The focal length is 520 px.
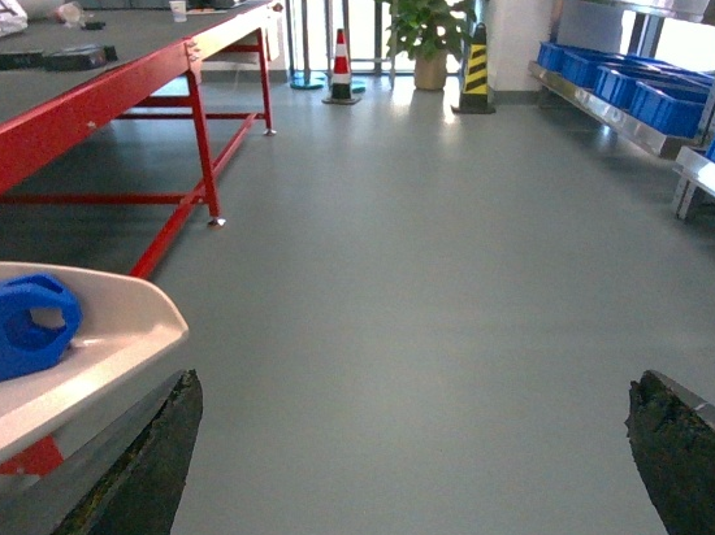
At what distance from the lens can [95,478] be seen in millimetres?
69

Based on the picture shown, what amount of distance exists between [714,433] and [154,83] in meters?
1.830

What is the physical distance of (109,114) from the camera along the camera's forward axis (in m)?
1.361

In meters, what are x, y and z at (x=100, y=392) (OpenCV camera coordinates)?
(-0.119, 0.058, 0.240)

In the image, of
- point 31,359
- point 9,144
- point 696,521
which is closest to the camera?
point 696,521

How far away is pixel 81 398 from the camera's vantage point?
231 millimetres

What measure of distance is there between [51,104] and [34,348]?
1073 millimetres

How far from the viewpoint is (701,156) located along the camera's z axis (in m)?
2.169

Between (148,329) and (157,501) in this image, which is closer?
(157,501)

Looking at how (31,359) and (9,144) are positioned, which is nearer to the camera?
(31,359)

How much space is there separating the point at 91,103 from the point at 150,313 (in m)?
1.194

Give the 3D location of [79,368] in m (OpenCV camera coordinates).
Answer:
(-0.142, 0.052, 0.264)

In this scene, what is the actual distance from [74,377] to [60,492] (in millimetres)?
194

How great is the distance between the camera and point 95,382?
23.9cm

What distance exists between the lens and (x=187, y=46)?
1.972 metres

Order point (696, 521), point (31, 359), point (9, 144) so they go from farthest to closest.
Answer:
point (9, 144)
point (31, 359)
point (696, 521)

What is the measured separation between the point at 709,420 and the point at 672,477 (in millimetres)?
11

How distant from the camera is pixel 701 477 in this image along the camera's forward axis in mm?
77

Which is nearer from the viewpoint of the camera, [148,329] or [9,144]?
[148,329]

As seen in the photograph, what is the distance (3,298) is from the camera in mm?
254

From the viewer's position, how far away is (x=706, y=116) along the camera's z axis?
228.7 cm

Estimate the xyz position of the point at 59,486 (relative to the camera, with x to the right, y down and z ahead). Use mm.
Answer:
(-40, 29, 68)
